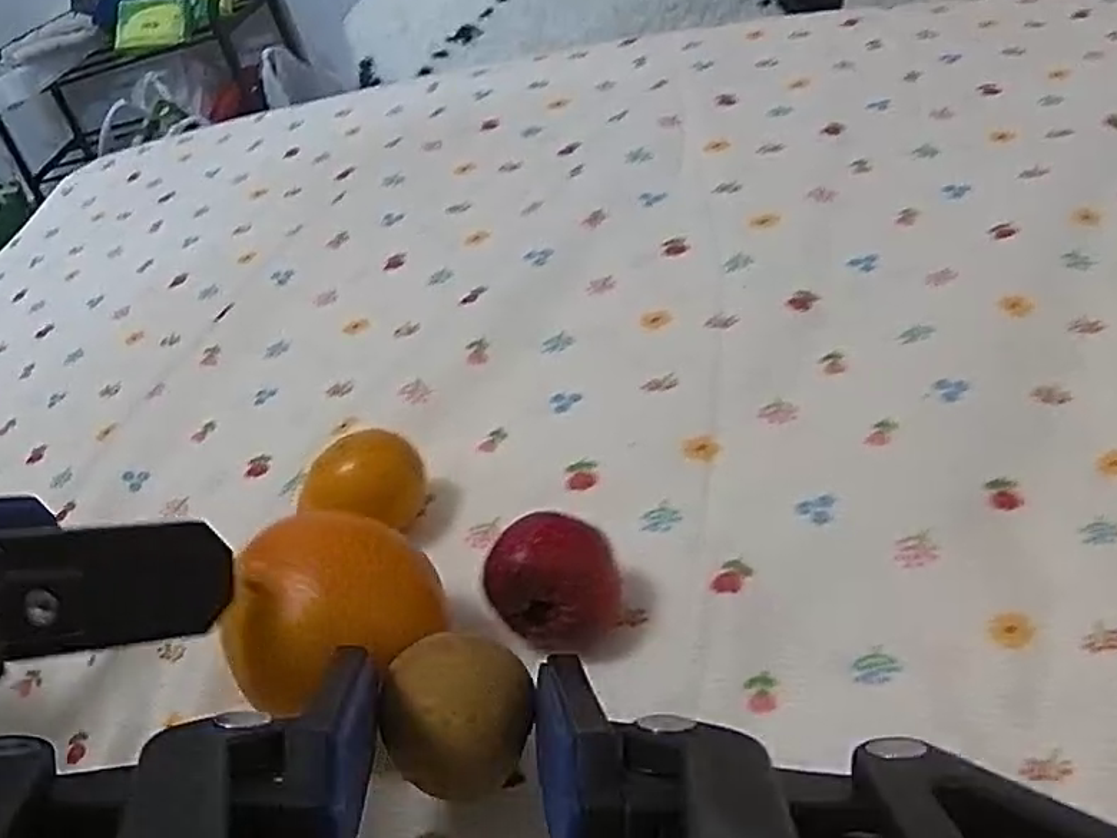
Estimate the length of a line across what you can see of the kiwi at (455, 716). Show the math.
Actual span ≈ 2.2 cm
Opposite edges: (451, 801), (459, 632)
Apparent span = sqrt((459 - 451)^2 + (801 - 632)^2) = 169 px
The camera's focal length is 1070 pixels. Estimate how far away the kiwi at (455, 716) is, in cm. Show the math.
Depth = focal length * actual span / apparent span = 1070 * 2.2 / 169 = 13.9 cm
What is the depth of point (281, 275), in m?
0.332
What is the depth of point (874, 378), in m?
0.218
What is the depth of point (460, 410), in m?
0.255
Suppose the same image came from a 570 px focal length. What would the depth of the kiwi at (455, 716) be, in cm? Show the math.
Depth = focal length * actual span / apparent span = 570 * 2.2 / 169 = 7.4 cm
